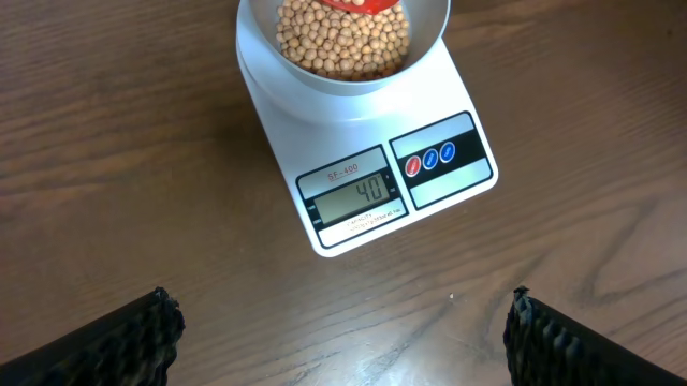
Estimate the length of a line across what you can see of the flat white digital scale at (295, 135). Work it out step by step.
Physical size ≈ 15.1 cm
Edges: (267, 134), (460, 78)
Size in pixels = sqrt((460 - 267)^2 + (134 - 78)^2) = 201 px
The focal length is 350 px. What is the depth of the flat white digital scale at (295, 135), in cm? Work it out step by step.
Depth = focal length * physical size / size in pixels = 350 * 15.1 / 201 = 26.3 cm
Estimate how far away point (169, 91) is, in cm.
26.7
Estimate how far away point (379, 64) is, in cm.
23.1
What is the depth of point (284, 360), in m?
0.247
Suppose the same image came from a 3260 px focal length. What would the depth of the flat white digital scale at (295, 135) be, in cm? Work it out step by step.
Depth = focal length * physical size / size in pixels = 3260 * 15.1 / 201 = 244.9 cm
